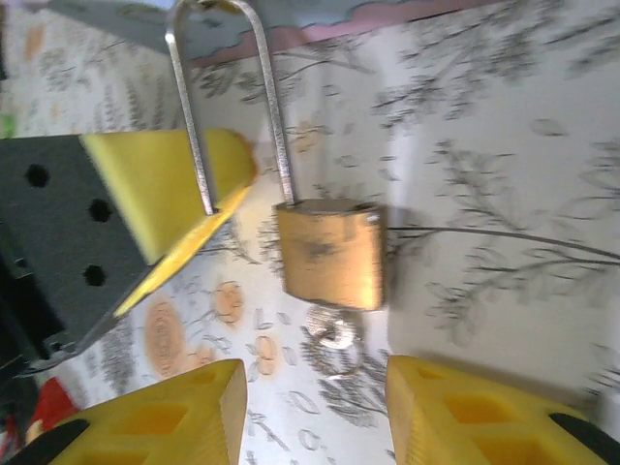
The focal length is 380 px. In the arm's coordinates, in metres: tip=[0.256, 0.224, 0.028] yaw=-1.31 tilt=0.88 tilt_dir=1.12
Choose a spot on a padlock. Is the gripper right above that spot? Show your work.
Padlock: pixel (329, 254)
Where the gripper would land: (358, 362)
Offset right in the image ~ 0.005 m (measured parallel to the ground, though from here the point appears left of the landing spot)
Offset up in the image ~ 0.030 m
Image right, in the arm's axes = (cos(yaw), sin(yaw)) = (cos(-1.31), sin(-1.31)) = (0.258, -0.966)
Image up, in the arm's axes = (-sin(yaw), cos(yaw)) = (0.966, 0.258)
Move = offset right * image right + offset up * image up = 0.005 * (0.258, -0.966) + 0.030 * (0.966, 0.258) = (0.030, 0.003) m
Goal = tip + move = (0.256, 0.224) + (0.030, 0.003) = (0.286, 0.227) m
Distance to move = sqrt(0.030**2 + 0.003**2) = 0.030 m
Lined up (within 0.02 m)? 0.030 >= 0.02, so no
